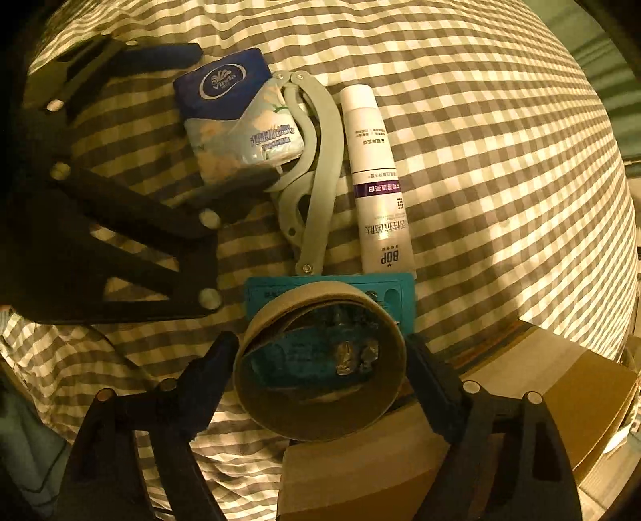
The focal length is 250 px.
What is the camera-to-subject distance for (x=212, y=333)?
0.12 meters

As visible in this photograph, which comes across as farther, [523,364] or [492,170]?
[492,170]

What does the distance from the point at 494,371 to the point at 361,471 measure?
0.264 ft

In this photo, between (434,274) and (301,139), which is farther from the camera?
(434,274)

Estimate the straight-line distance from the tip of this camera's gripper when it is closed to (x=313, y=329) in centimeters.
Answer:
2.0

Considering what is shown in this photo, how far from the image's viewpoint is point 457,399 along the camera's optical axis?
0.213ft

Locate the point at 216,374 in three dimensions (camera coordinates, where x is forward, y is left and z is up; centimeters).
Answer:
(8.2, 3.9, -4.0)

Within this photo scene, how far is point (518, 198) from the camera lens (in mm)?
120

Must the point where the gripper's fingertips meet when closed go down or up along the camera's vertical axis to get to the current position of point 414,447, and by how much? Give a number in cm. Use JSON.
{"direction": "down", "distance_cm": 3.8}

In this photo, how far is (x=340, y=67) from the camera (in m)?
0.11

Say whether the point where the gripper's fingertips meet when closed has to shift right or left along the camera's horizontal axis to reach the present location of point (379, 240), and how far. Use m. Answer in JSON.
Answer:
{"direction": "right", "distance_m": 0.026}

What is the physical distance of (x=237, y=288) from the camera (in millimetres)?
117

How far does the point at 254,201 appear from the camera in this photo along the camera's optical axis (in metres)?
0.11

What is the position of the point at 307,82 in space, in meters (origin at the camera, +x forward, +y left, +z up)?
(0.102, 0.007, 0.097)

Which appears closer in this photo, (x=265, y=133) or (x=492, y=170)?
(x=265, y=133)

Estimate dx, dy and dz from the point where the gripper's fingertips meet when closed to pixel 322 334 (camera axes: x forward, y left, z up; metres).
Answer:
(-0.017, 0.000, 0.006)

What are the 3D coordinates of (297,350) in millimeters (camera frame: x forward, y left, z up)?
(112, 11, -38)

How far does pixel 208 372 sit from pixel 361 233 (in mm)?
89

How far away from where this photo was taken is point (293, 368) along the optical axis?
0.372 feet

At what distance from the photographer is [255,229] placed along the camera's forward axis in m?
0.12

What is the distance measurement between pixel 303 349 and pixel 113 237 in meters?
0.12

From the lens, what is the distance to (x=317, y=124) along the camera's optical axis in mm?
108

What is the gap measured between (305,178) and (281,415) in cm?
11.4

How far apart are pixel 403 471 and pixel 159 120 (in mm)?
201

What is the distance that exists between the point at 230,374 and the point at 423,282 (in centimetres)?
10.6
